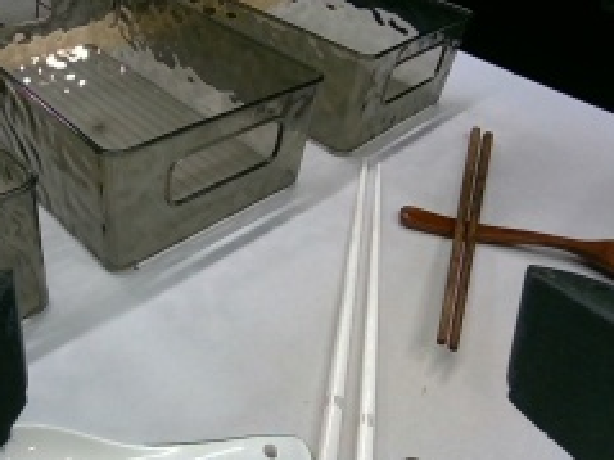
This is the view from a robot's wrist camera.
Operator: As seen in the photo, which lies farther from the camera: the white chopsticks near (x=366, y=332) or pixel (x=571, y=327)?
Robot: The white chopsticks near (x=366, y=332) is more distant.
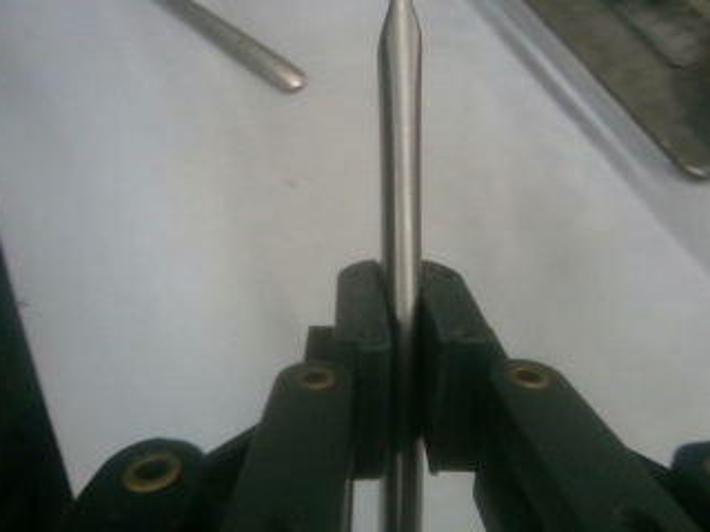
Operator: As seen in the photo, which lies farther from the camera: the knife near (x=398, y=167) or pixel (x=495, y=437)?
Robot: The knife near (x=398, y=167) is more distant.
